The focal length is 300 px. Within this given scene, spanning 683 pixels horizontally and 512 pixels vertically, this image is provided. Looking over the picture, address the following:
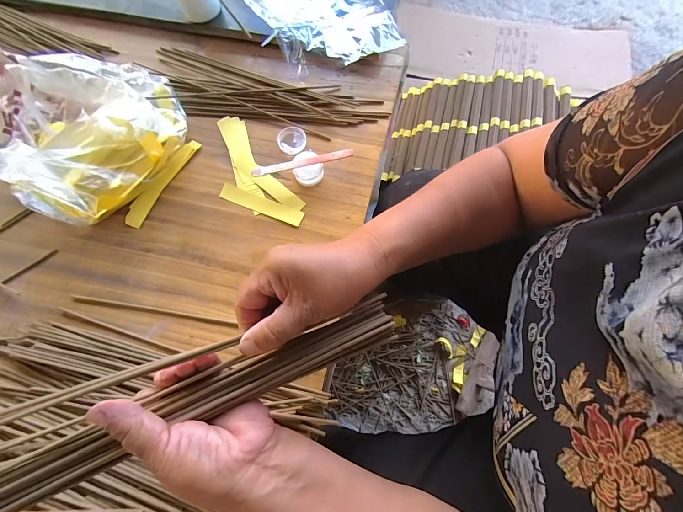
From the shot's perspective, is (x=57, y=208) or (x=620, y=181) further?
(x=57, y=208)

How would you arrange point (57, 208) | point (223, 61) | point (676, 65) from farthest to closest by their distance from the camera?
point (223, 61) > point (57, 208) > point (676, 65)

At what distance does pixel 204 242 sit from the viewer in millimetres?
364

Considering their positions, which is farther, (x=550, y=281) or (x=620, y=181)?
(x=550, y=281)

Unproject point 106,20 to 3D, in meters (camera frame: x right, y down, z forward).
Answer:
(-0.379, -0.381, 0.487)

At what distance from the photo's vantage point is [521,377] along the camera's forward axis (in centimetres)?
21.9

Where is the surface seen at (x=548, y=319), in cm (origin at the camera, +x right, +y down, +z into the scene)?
(14.4, 4.4, 20.9)

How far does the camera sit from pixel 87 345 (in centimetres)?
32.4

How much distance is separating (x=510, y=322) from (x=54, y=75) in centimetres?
57.0

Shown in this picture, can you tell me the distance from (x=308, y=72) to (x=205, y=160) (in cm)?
18.8

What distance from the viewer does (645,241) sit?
6.14 inches

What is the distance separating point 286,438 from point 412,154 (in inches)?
28.50

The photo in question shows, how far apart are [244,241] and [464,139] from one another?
600 millimetres

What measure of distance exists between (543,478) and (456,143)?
2.289ft

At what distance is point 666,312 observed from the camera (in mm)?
130

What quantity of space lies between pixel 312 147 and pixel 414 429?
2.031 ft

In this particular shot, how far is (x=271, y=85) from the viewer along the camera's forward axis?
0.429 metres

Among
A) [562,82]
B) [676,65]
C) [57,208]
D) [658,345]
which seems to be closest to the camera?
[658,345]

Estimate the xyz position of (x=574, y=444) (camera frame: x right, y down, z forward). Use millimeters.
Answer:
(127, 102, 164)

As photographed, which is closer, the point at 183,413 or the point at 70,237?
the point at 183,413

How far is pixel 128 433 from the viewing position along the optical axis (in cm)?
18.1

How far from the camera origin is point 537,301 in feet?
0.733

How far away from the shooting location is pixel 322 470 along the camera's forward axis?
8.38 inches
